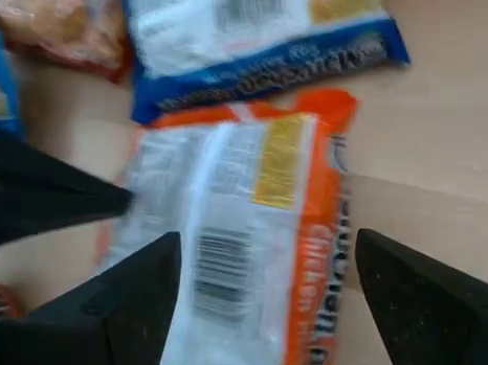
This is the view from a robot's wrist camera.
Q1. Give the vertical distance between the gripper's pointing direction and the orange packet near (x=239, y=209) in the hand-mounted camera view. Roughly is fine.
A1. 3 millimeters up

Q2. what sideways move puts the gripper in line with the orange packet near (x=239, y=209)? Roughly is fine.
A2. 11 millimeters to the left

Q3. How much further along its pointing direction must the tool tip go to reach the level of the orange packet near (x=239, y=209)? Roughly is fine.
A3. 22 millimeters

